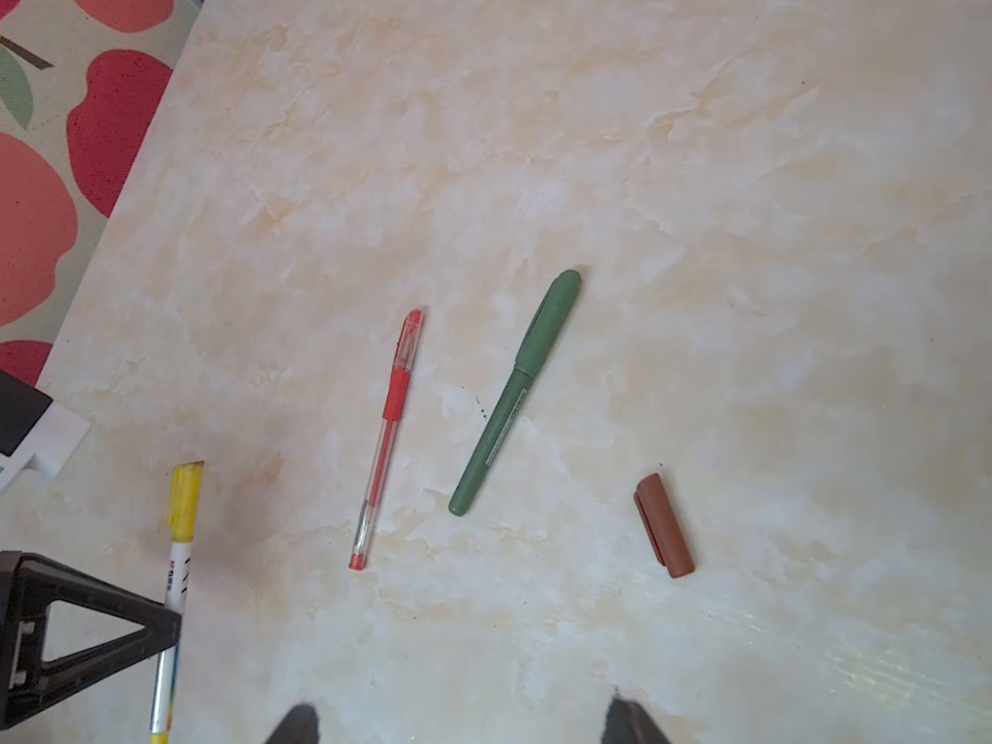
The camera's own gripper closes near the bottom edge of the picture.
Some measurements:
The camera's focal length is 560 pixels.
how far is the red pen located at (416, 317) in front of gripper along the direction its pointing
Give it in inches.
I'd say 11.1in.
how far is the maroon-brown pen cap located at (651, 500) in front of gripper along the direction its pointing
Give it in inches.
I'd say 6.0in.
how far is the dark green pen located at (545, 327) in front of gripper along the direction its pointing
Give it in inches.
I'd say 9.2in.
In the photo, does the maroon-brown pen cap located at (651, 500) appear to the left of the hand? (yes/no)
No.
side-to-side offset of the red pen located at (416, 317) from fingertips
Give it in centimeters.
I'd say 2.8cm left.
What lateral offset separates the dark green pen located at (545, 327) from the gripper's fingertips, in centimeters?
Probably 4.6cm right.
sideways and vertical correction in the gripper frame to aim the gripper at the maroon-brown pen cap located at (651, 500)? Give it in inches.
It's 3.4in right and 2.3in down in the gripper's frame.
